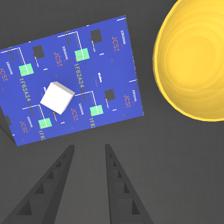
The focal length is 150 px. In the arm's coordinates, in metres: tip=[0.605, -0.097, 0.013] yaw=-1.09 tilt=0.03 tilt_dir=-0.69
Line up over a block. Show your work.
Block: pixel (57, 97)
Spot straight below the gripper: (91, 120)
Error right in the picture ≈ -0.040 m
Error up in the picture ≈ 0.039 m
Picture right, in the arm's axes = (cos(yaw), sin(yaw)) = (cos(-1.09), sin(-1.09)) = (0.462, -0.887)
Picture up, in the arm's axes = (-sin(yaw), cos(yaw)) = (0.887, 0.462)
Move = error right * picture right + error up * picture up = -0.040 * (0.462, -0.887) + 0.039 * (0.887, 0.462) = (0.016, 0.053) m
Goal = tip + move = (0.605, -0.097) + (0.016, 0.053) = (0.621, -0.044) m
Length of the move = sqrt(0.016^2 + 0.053^2) = 0.055 m
Lined up before the move (within 0.02 m)? 0.055 >= 0.02, so no
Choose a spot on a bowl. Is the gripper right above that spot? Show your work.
Bowl: pixel (203, 59)
Spot straight below the gripper: (91, 120)
Error right in the picture ≈ 0.161 m
Error up in the picture ≈ 0.082 m
Picture right, in the arm's axes = (cos(yaw), sin(yaw)) = (cos(-1.09), sin(-1.09)) = (0.462, -0.887)
Picture up, in the arm's axes = (-sin(yaw), cos(yaw)) = (0.887, 0.462)
Move = error right * picture right + error up * picture up = 0.161 * (0.462, -0.887) + 0.082 * (0.887, 0.462) = (0.147, -0.105) m
Goal = tip + move = (0.605, -0.097) + (0.147, -0.105) = (0.752, -0.202) m
Length of the move = sqrt(0.147^2 + (-0.105)^2) = 0.181 m
Lined up (within 0.02 m)? 0.181 >= 0.02, so no
